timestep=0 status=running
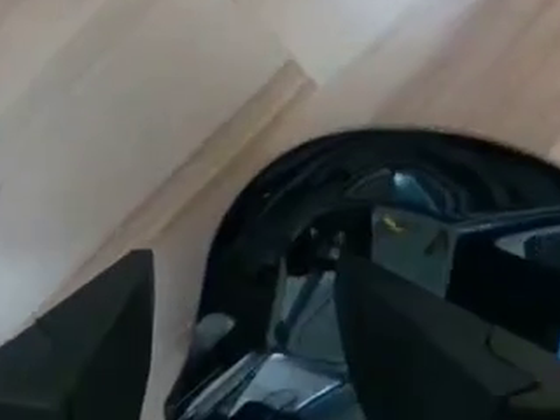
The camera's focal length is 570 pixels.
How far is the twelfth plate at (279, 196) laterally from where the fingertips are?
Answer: right by 9 mm
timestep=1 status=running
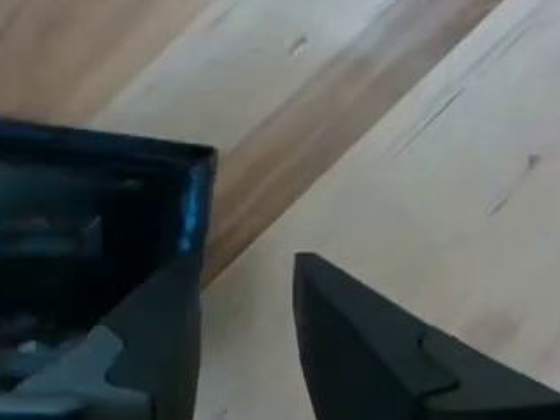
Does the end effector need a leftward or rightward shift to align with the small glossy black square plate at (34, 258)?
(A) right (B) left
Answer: B
